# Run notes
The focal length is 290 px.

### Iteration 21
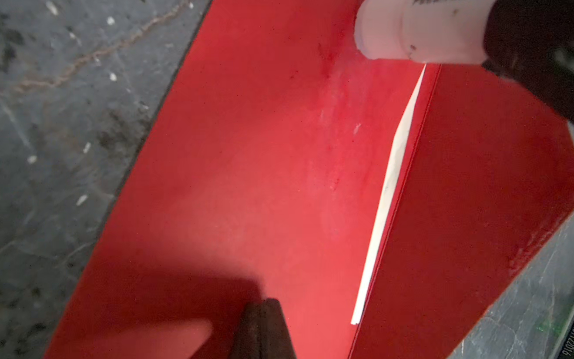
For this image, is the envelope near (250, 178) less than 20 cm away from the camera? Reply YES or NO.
YES
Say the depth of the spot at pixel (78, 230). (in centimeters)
about 7 cm

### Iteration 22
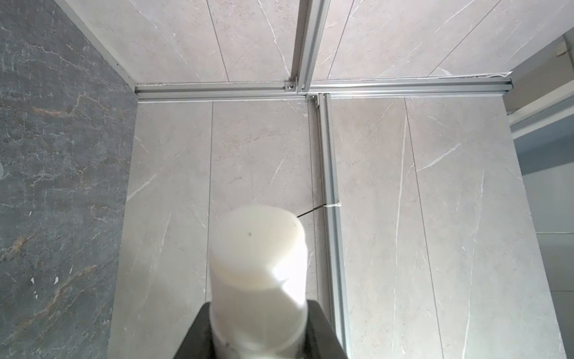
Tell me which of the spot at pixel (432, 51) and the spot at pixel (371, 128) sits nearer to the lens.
the spot at pixel (432, 51)
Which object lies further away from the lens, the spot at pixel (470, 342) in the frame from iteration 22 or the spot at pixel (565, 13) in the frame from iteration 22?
the spot at pixel (470, 342) in the frame from iteration 22
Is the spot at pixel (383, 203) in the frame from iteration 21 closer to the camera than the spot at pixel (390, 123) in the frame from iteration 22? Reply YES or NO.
YES
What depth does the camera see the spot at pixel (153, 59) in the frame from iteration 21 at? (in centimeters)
about 7 cm
